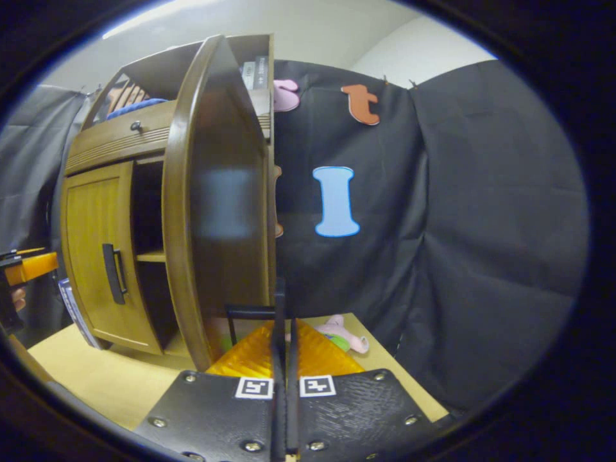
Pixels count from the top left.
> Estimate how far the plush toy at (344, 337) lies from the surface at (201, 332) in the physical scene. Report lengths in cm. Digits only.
52
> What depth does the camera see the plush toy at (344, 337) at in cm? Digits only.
51
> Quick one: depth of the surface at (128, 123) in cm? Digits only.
27
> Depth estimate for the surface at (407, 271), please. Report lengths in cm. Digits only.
95
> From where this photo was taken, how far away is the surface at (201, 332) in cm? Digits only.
10
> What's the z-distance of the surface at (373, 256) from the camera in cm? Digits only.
89
